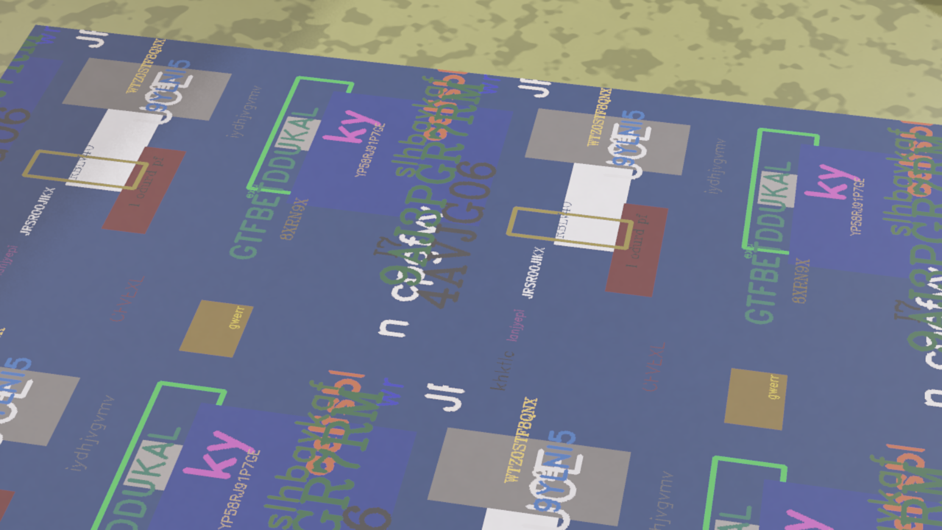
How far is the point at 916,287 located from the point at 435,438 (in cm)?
9.1

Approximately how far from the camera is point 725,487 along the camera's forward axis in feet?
1.040

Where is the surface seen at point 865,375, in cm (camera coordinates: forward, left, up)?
(33.7, -6.5, -1.8)

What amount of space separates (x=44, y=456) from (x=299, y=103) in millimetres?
102

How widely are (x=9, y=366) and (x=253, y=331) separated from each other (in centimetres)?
4.0

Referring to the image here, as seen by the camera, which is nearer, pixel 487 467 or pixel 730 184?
pixel 487 467

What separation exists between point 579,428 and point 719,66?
134mm

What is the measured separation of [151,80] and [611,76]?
97mm

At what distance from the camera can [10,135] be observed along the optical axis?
388 mm

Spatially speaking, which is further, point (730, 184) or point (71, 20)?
point (71, 20)

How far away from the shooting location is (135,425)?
1.072 ft

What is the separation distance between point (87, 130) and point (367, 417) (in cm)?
9.6

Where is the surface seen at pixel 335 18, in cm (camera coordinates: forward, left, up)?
(45.1, 3.0, 5.4)

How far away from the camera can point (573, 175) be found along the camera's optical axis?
1.244 ft

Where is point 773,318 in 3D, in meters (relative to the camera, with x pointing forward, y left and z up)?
(0.348, -0.051, -0.009)

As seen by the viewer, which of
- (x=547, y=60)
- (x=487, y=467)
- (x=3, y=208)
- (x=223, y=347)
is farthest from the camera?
(x=547, y=60)

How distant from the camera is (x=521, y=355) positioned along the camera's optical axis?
0.340 metres

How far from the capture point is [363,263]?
0.359m

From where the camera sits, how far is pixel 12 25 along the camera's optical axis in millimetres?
448

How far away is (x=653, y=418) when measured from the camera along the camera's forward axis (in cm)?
32.9

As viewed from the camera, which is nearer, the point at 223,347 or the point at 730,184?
the point at 223,347

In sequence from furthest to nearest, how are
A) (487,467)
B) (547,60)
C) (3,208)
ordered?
(547,60)
(3,208)
(487,467)

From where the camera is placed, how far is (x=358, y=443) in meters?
0.324
